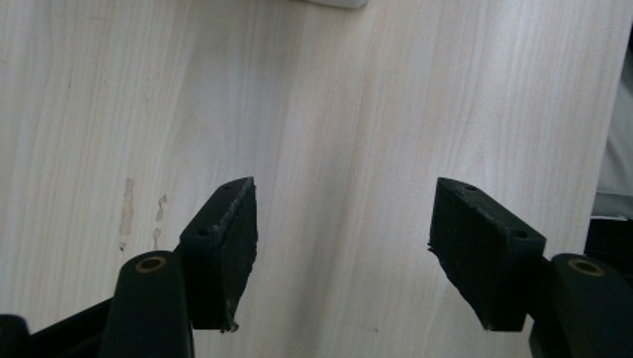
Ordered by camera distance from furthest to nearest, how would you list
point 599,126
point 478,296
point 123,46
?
point 123,46
point 599,126
point 478,296

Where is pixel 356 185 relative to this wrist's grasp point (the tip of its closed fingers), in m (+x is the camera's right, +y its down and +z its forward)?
(0.015, -0.002, 0.090)

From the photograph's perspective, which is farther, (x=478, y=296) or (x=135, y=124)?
(x=135, y=124)

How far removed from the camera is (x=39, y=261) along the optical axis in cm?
22.8

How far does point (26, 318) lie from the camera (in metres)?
0.23

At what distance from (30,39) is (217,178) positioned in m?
0.17

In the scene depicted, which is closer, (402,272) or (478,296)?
(478,296)

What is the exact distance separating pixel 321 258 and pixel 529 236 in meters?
0.15

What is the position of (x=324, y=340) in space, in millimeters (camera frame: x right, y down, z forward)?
(6, 105, 207)

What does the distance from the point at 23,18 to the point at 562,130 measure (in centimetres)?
36.1

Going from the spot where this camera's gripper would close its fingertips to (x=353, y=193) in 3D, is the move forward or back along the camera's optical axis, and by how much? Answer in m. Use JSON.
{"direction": "forward", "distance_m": 0.090}

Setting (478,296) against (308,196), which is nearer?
(478,296)

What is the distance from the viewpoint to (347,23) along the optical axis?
20.0 cm

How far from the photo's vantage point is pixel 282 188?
0.21m

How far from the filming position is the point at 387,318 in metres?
0.20

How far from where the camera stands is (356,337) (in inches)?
8.08

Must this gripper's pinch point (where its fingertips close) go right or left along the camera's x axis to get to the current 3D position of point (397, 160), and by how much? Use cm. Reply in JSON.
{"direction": "right", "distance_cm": 4.0}

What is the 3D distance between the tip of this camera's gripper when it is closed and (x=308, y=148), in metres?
0.10

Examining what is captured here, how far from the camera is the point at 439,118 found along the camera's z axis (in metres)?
0.20

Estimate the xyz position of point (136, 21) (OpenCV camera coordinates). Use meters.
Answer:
(-0.120, -0.105, 0.215)

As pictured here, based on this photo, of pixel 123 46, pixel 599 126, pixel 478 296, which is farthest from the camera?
pixel 123 46

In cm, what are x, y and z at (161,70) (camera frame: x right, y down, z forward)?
(-10.2, -7.2, 21.4)

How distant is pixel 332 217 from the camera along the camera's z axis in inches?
8.06

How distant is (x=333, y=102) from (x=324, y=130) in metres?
0.02

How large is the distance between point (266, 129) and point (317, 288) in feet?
0.35

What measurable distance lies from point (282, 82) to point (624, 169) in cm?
29.0

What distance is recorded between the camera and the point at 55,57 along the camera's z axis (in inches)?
8.75
